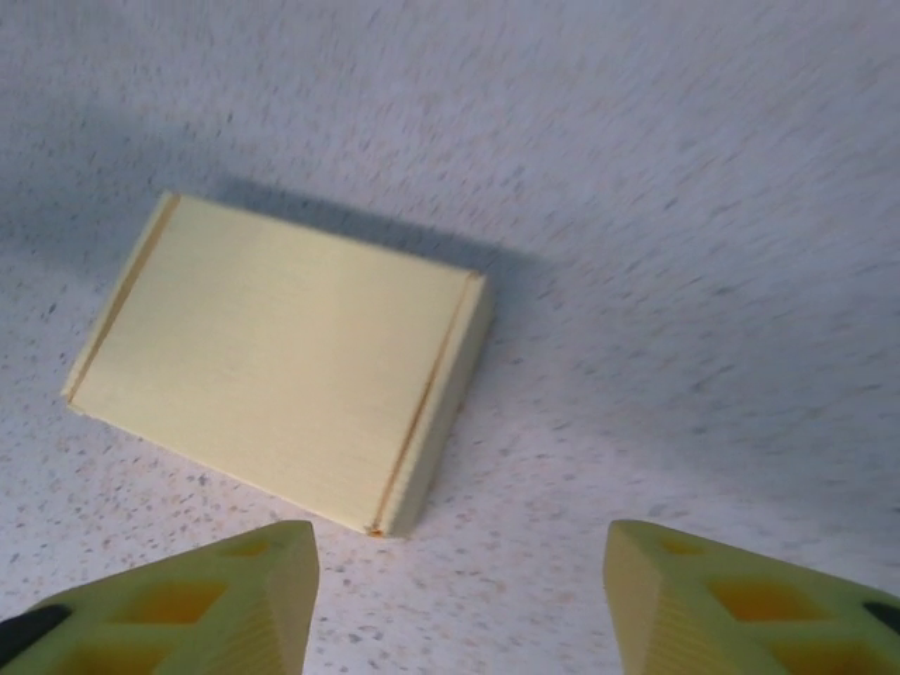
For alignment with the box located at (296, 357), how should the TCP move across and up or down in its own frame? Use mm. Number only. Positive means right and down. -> -62, 26
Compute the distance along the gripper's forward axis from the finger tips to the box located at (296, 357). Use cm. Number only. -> 11.8
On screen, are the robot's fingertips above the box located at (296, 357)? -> no
